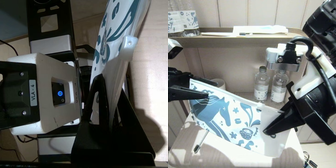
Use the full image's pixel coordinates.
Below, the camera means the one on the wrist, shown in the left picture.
which is nearer, the white zip slider at [129, 47] or point [39, 116] Answer: That would be the white zip slider at [129, 47].
At what distance from the camera does point [10, 91] appear? Answer: 23.6 cm from the camera.
How far into the scene is point [88, 42], counting from the camera? Answer: About 119.8 cm.
Of point [129, 73] and point [83, 7], which sits deeper in the scene? Answer: My answer is point [83, 7].
I'm trying to figure out if point [51, 73] or point [20, 59] is closer to the camera. Which? Answer: Point [20, 59].
Give me the direct distance from point [20, 59] to the white zip slider at [129, 47]. Answer: Around 22.4 cm, point to point.
Give an estimate of the distance between point [10, 91] and point [51, 73]. Answer: Roughly 9.0 cm in a straight line.
how far point [129, 73] from point [83, 7] Answer: 109.3 cm
